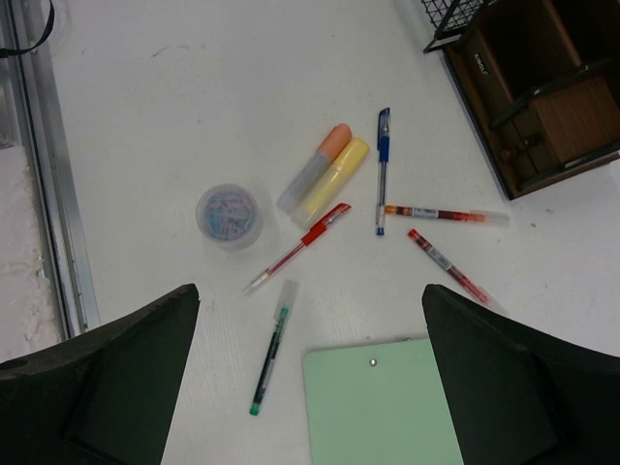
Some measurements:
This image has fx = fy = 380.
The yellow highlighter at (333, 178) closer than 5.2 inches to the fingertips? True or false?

false

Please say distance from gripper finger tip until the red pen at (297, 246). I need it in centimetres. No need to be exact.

Something like 27 centimetres.

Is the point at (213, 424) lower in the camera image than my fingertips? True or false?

True.

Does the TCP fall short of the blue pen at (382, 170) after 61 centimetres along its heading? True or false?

false

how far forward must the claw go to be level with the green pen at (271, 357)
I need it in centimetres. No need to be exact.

9 centimetres along the approach axis.

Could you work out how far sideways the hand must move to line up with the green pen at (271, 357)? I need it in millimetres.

Looks like 42 millimetres to the left.

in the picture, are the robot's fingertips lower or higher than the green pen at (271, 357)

In the picture, the robot's fingertips appear higher than the green pen at (271, 357).

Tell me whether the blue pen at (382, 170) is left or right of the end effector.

That's right.

